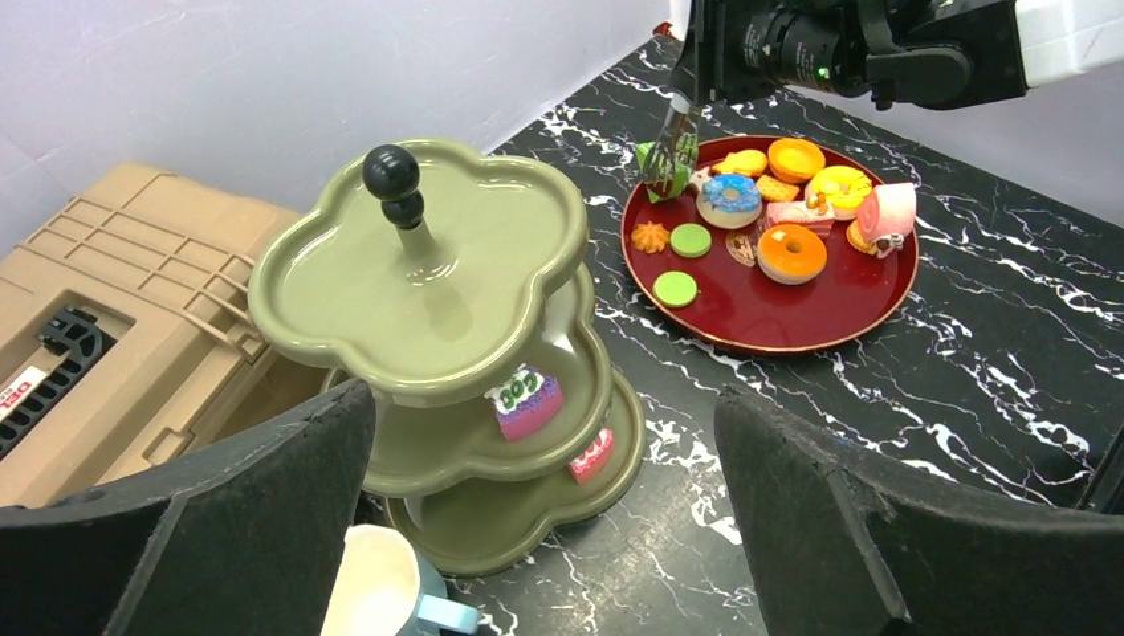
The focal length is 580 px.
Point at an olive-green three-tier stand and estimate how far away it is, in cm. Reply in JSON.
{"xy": [439, 297], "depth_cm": 33.2}
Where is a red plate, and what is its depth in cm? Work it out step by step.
Location: (750, 314)
Edges: (625, 255), (899, 305)
Size in the image = sqrt((899 - 625)^2 + (305 - 255)^2) = 279 px
True size: about 27.5 cm
Distance = focal length * true size / size in the image = 580 * 27.5 / 279 = 57.2 cm
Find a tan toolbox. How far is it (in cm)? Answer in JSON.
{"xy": [142, 370], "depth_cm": 36.6}
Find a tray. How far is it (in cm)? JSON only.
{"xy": [489, 520], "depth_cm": 49.1}
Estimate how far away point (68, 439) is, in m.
0.341
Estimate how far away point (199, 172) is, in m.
0.564
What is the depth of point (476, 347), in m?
0.307
